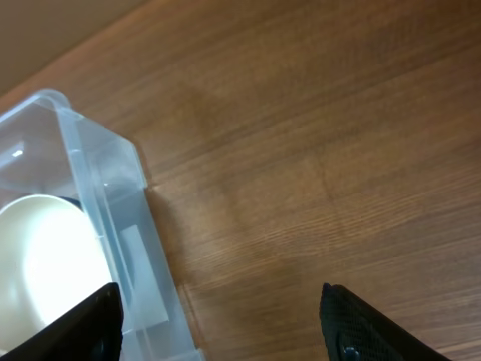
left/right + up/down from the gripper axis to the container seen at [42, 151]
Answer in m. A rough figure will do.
0.22 m left; 0.06 m down
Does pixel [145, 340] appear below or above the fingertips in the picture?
below
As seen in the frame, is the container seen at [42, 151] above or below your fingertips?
above
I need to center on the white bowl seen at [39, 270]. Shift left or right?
left
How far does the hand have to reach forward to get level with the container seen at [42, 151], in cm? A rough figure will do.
29 cm
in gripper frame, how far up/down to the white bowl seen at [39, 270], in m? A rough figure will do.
0.21 m down
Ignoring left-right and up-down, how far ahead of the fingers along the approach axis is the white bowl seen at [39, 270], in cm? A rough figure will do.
25 cm
